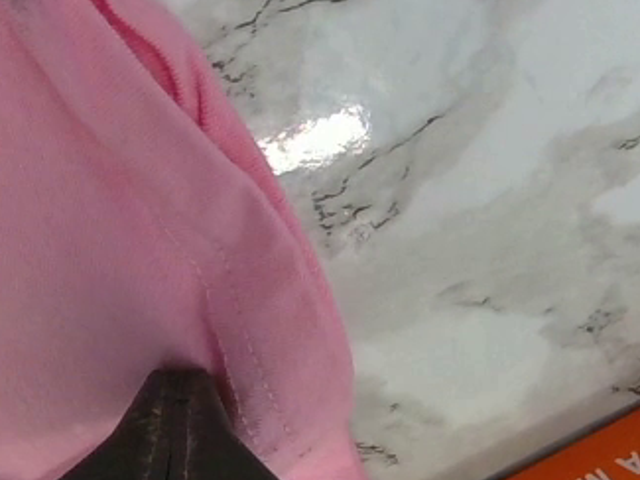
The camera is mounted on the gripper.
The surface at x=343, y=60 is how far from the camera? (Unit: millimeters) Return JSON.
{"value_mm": 133}
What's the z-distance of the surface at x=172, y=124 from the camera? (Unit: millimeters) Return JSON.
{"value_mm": 122}
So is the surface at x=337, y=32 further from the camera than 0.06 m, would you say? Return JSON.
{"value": true}
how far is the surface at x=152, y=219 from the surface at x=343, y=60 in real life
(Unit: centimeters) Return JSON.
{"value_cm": 4.2}
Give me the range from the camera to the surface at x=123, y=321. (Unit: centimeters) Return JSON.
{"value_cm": 13.9}
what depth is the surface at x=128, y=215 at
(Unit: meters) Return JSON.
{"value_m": 0.130}
